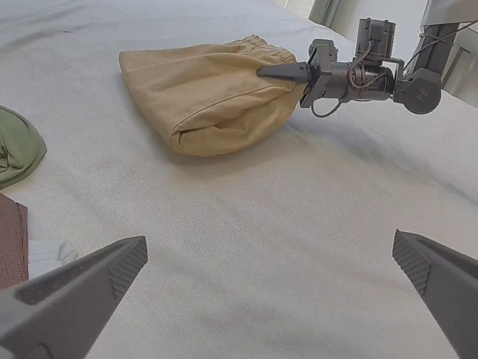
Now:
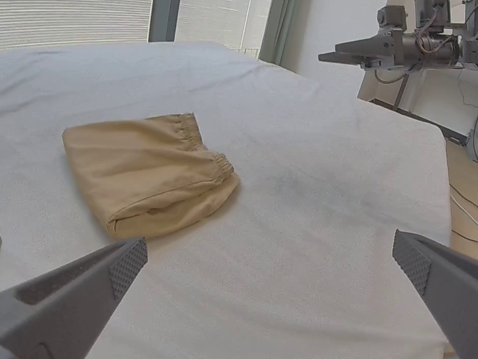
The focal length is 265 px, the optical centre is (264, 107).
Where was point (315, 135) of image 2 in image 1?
hidden
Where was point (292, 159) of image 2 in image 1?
[353, 112]
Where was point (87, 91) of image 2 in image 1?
[142, 24]
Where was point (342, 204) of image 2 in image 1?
[405, 162]
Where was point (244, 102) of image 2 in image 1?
[300, 55]
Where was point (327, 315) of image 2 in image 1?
[400, 266]
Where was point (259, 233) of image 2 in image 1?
[328, 174]
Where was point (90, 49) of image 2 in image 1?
out of view
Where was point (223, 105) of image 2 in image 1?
hidden
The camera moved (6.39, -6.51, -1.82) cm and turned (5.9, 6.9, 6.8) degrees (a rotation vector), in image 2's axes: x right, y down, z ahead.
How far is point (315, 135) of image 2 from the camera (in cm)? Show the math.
In image 1: hidden, so can't triangulate
Estimated depth ≈ 71.2 cm
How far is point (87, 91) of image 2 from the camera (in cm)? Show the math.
In image 1: (142, 24)
Lens distortion: too large to triangulate
Estimated depth ≈ 63.4 cm
